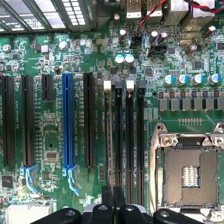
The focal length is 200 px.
9 cm wide hole, the empty processor socket at (190, 171) pass or not
(Y/N)

Y

